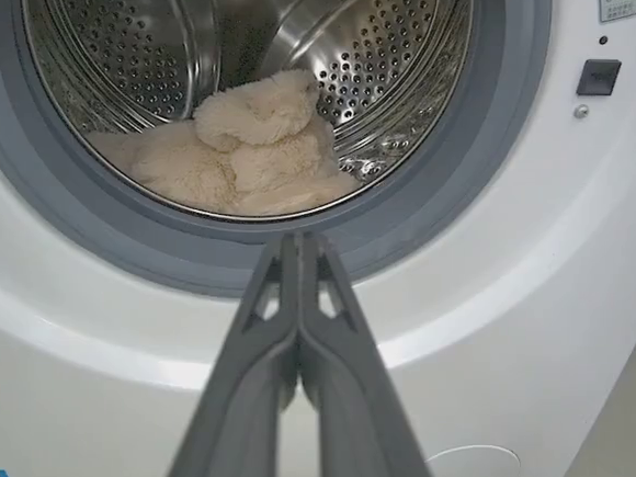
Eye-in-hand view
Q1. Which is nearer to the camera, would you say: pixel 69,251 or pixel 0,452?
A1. pixel 69,251

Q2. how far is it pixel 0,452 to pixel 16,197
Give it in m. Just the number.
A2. 0.246

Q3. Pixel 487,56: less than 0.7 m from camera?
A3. Yes

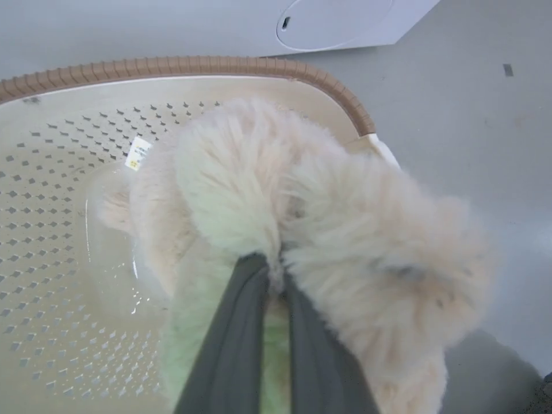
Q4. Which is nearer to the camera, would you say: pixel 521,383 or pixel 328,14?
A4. pixel 328,14

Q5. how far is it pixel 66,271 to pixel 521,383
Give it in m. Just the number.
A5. 0.609

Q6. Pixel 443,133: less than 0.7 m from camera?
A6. Yes

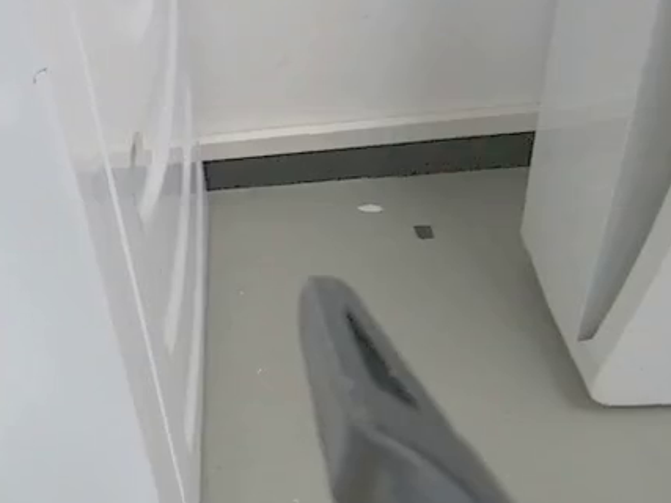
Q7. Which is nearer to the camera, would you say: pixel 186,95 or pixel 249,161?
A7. pixel 186,95

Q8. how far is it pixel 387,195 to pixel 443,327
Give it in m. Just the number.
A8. 0.200

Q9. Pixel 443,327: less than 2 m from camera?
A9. Yes

